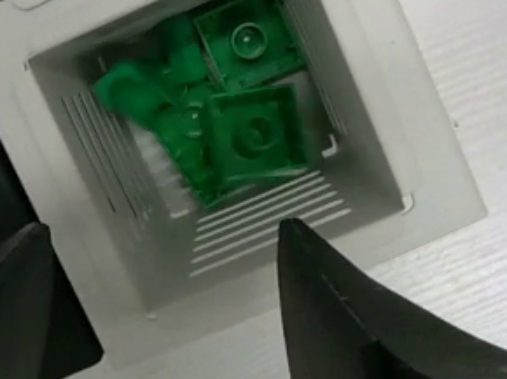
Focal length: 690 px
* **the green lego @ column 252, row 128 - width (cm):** 3.6
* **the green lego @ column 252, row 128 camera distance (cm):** 26.8
